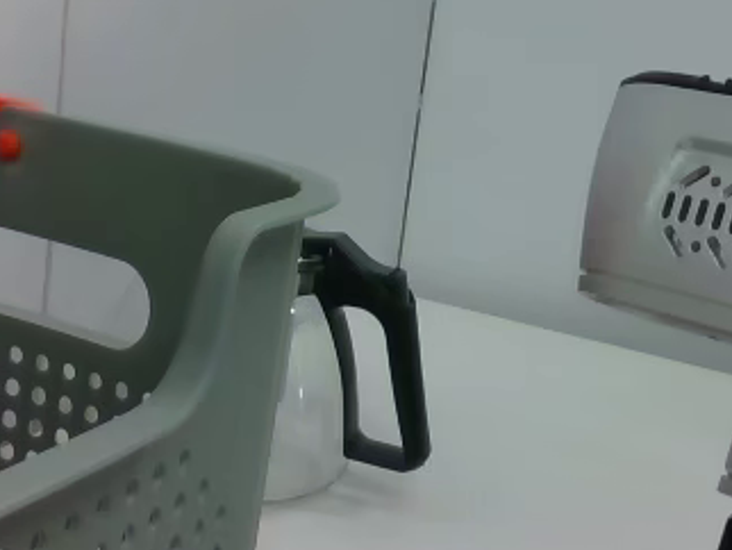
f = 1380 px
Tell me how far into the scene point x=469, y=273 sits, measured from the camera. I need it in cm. Roughly 100.8 cm
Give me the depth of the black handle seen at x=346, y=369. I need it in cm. Roughly 62.7 cm
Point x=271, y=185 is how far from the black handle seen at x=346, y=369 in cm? Roughly 27.6 cm
